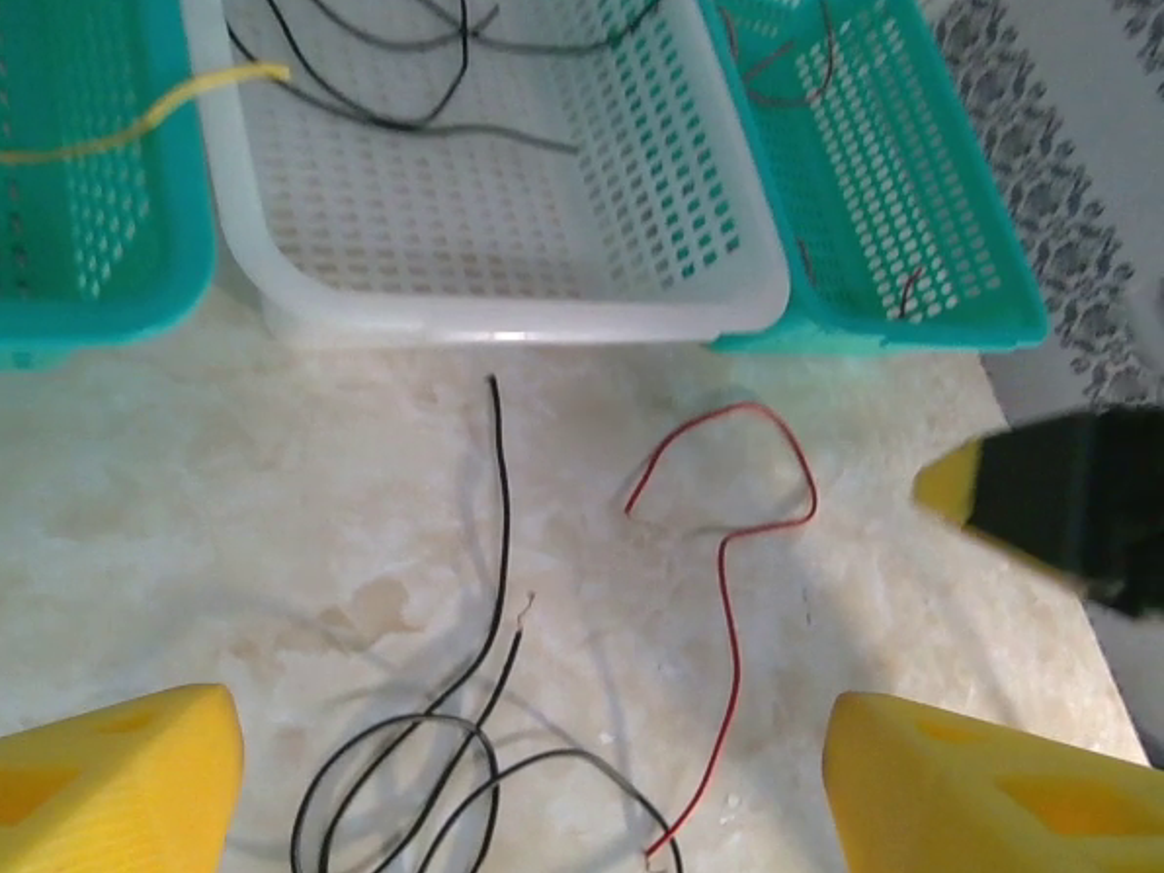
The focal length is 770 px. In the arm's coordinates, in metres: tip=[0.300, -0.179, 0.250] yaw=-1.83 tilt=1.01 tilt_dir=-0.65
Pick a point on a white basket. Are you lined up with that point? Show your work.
White basket: pixel (372, 237)
Going straight down, the gripper lands at: (196, 779)
Offset right in the image ~ 0.034 m
Offset up in the image ~ 0.248 m
Image right, in the arm's axes = (cos(yaw), sin(yaw)) = (cos(-1.83), sin(-1.83)) = (-0.256, -0.967)
Image up, in the arm's axes = (-sin(yaw), cos(yaw)) = (0.967, -0.256)
Move = offset right * image right + offset up * image up = 0.034 * (-0.256, -0.967) + 0.248 * (0.967, -0.256) = (0.231, -0.096) m
Target = tip + move = (0.300, -0.179) + (0.231, -0.096) = (0.531, -0.275) m
Length of the move = sqrt(0.231**2 + (-0.096)**2) = 0.250 m
Lined up (within 0.02 m)? 0.250 >= 0.02, so no
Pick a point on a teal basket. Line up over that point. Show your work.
Teal basket: pixel (41, 262)
Going straight down, the gripper lands at: (196, 779)
Offset right in the image ~ -0.095 m
Offset up in the image ~ 0.185 m
Image right, in the arm's axes = (cos(yaw), sin(yaw)) = (cos(-1.83), sin(-1.83)) = (-0.256, -0.967)
Image up, in the arm's axes = (-sin(yaw), cos(yaw)) = (0.967, -0.256)
Move = offset right * image right + offset up * image up = -0.095 * (-0.256, -0.967) + 0.185 * (0.967, -0.256) = (0.203, 0.045) m
Target = tip + move = (0.300, -0.179) + (0.203, 0.045) = (0.503, -0.134) m
Length of the move = sqrt(0.203**2 + 0.045**2) = 0.208 m
Lined up before moving (within 0.02 m)? 0.208 >= 0.02, so no
